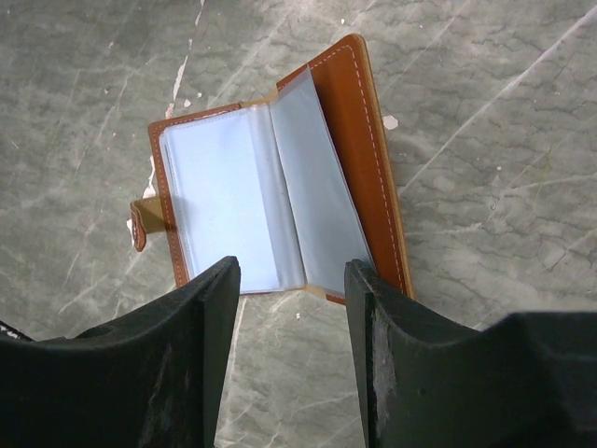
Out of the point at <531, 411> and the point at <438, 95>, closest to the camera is the point at <531, 411>.
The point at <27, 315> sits 10.1 inches from the camera.
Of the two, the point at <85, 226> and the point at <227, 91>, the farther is the point at <85, 226>.
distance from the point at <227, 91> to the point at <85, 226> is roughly 5.0 inches
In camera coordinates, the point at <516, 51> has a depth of 6.4 inches.
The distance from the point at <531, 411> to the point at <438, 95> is 6.5 inches.
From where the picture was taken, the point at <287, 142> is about 6.8 inches away.
